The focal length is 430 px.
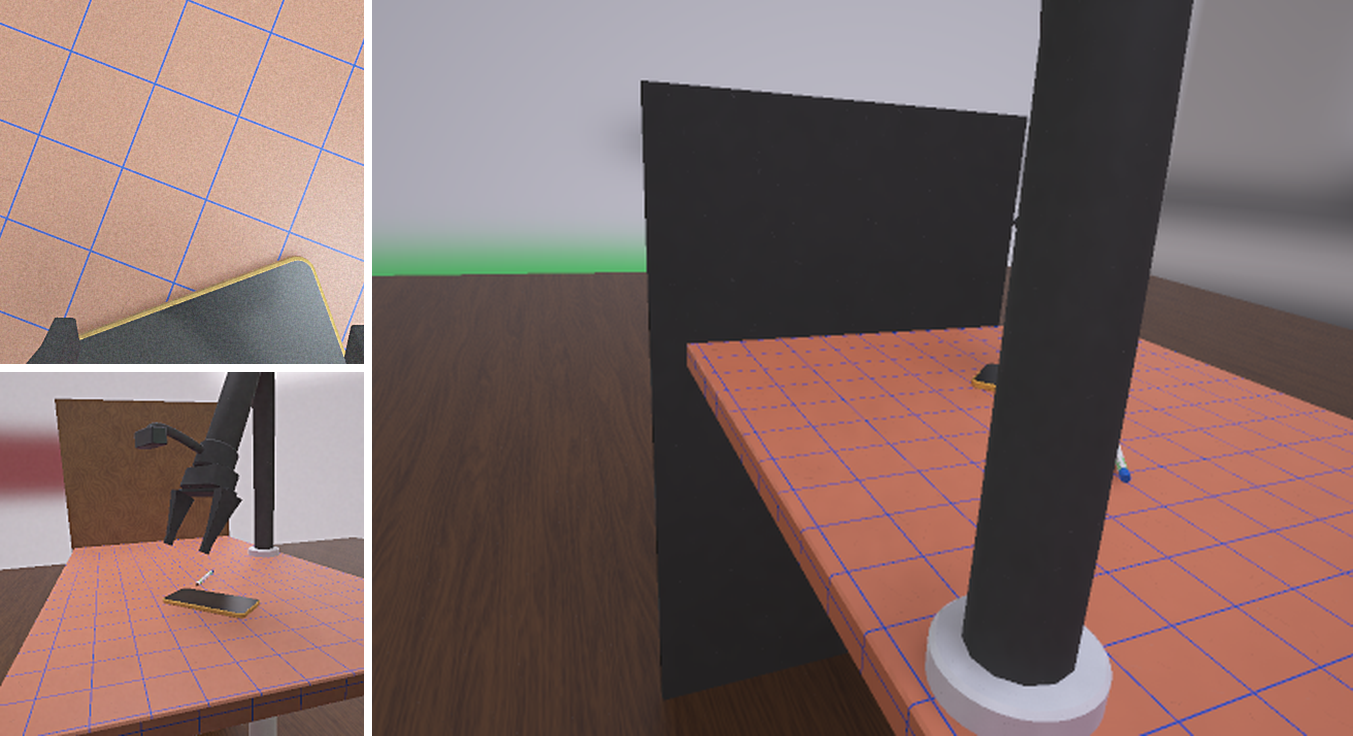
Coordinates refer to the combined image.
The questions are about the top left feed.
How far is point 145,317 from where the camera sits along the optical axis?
0.806 ft

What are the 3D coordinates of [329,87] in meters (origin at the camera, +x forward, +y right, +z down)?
(0.251, 0.087, -0.055)

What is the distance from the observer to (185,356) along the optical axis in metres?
0.244

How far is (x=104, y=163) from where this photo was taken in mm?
258

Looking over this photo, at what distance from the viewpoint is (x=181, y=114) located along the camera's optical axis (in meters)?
0.256

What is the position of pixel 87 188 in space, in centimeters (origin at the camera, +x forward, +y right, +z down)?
(25.8, -5.6, 0.4)

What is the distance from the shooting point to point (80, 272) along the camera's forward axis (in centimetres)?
25.7

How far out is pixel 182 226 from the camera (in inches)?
10.01

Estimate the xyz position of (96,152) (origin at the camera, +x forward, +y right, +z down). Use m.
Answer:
(0.259, -0.050, -0.017)

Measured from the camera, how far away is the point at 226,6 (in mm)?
256

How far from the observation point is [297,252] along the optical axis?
0.818 feet

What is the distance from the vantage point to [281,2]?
10.00 inches
